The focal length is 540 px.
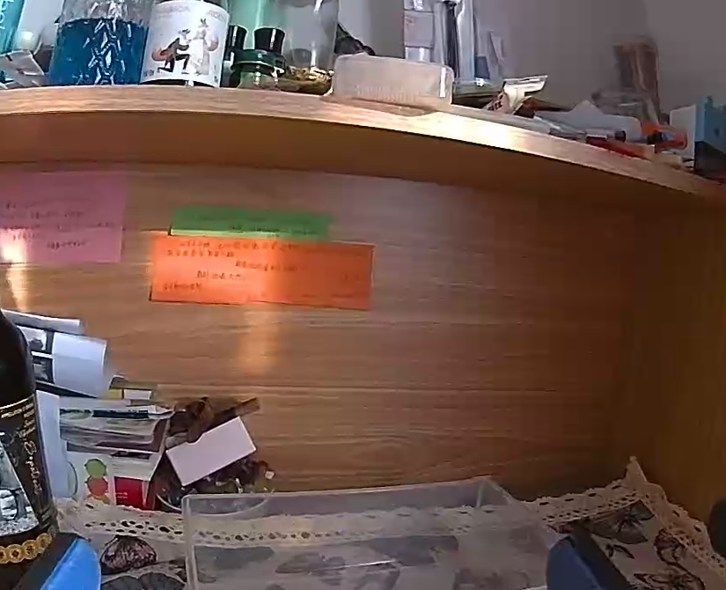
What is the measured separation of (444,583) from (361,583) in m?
0.071

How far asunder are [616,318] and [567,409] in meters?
0.125

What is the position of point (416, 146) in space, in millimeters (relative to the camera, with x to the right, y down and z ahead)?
(35, -97, 343)

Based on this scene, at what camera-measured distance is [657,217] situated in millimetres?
545

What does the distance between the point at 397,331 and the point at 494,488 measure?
187mm

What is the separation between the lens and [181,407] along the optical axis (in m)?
0.491

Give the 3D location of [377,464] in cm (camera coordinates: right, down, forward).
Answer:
(1.6, 17.7, 55.1)

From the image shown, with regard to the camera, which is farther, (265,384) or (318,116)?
(265,384)

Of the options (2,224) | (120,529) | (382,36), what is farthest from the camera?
(382,36)

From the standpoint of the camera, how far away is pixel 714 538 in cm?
12.3

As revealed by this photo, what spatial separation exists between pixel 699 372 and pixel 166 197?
545mm

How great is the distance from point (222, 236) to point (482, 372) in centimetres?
30.4

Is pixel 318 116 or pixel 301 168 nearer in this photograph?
pixel 318 116

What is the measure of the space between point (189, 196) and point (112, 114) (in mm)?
211

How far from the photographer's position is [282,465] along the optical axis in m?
0.524

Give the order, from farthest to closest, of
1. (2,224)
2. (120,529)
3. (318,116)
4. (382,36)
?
(382,36)
(2,224)
(120,529)
(318,116)

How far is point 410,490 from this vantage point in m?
0.419

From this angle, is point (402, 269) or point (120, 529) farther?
point (402, 269)

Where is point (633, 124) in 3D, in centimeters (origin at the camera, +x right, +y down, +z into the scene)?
(20.6, -13.7, 36.6)

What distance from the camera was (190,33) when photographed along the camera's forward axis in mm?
289

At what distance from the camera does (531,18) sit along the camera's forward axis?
569 mm

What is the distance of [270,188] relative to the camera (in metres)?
0.494

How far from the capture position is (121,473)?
1.237 feet
